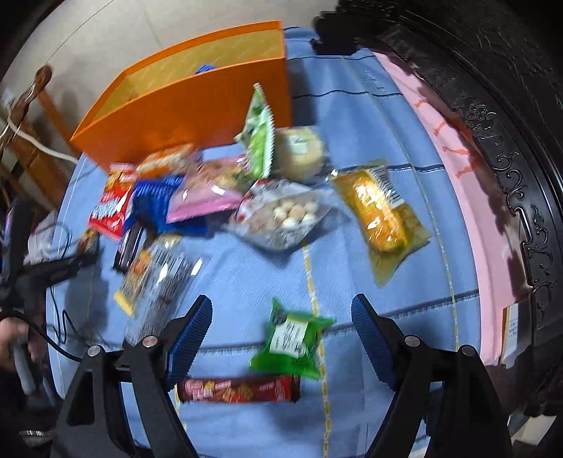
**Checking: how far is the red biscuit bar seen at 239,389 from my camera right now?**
15.7 centimetres.

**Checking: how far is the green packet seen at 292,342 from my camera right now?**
15.5 centimetres.

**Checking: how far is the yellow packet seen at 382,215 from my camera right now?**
17.4 centimetres.

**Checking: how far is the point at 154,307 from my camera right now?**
18.0 centimetres.

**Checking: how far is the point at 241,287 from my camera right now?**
20.1 centimetres.

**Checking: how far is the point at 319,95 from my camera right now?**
28.6 centimetres.

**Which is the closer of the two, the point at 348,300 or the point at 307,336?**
The point at 307,336.

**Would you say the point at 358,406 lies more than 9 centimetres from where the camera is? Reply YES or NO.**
YES.

